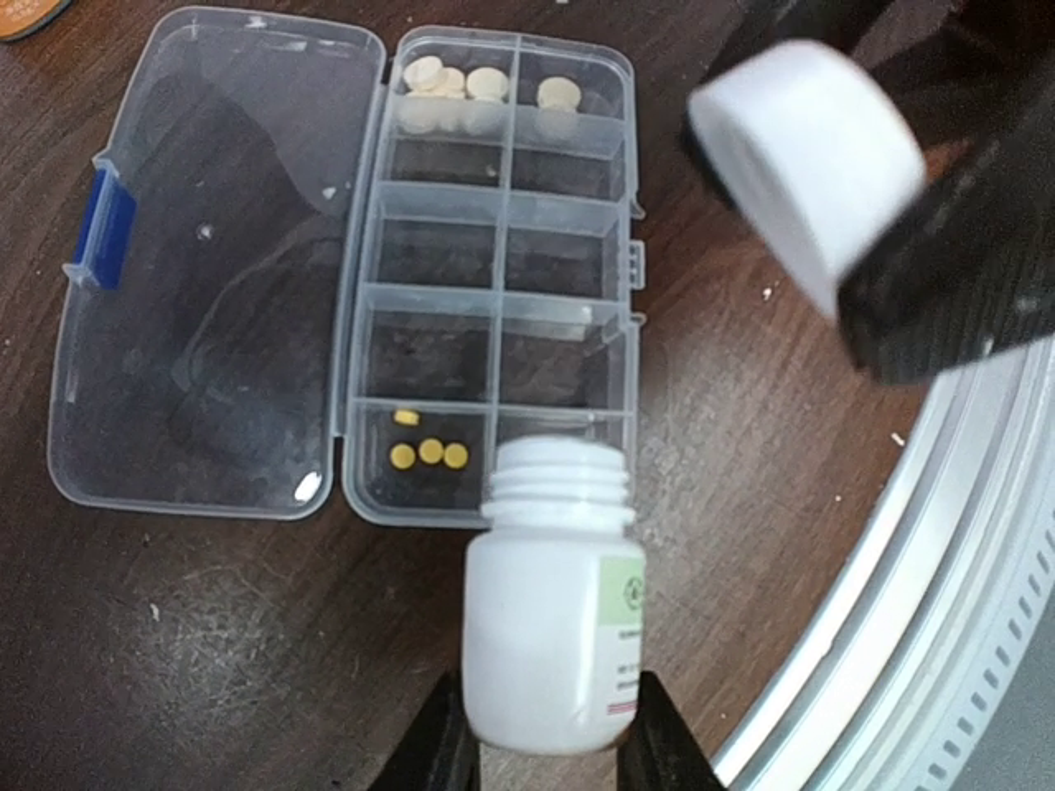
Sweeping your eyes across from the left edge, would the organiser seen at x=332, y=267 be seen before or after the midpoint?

Before

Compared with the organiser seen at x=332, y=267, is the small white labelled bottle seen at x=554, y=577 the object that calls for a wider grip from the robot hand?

No

